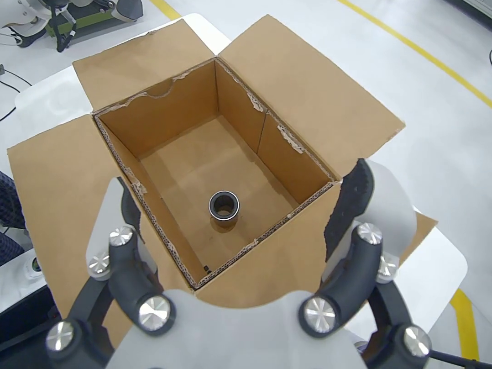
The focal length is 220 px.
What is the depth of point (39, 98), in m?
0.523
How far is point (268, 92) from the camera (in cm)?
35.2
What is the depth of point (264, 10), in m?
1.790
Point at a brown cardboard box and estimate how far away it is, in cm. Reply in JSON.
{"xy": [264, 121], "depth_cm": 37.3}
